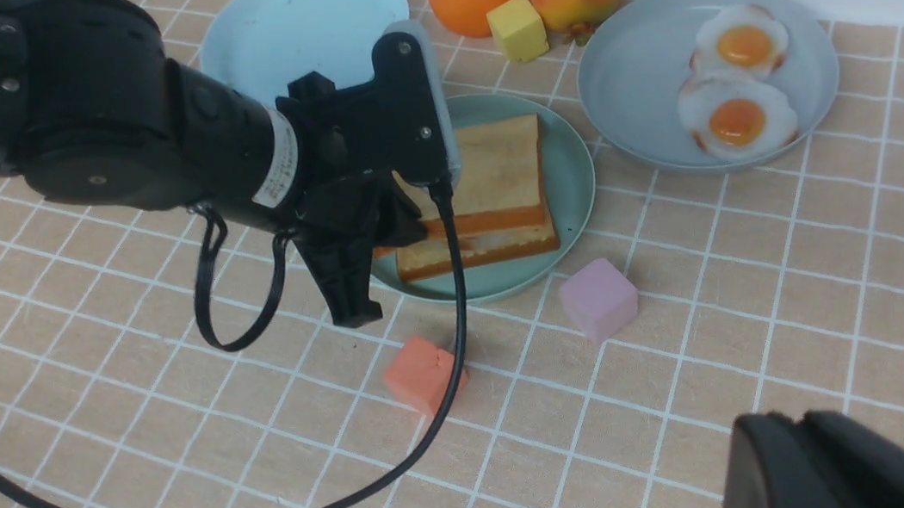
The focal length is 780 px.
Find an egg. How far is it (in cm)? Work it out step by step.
Pixel: (742, 39)
Endpoints: (696, 34), (788, 45)
Size in the image = √((788 − 696)² + (45 − 34)²) = 93 px
Real size ≈ 6.8 cm
Depth = focal length × real size / size in the image = 780 × 6.8 / 93 = 57.0 cm
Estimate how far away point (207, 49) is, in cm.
70.4
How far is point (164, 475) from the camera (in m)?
0.509
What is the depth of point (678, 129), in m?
0.579
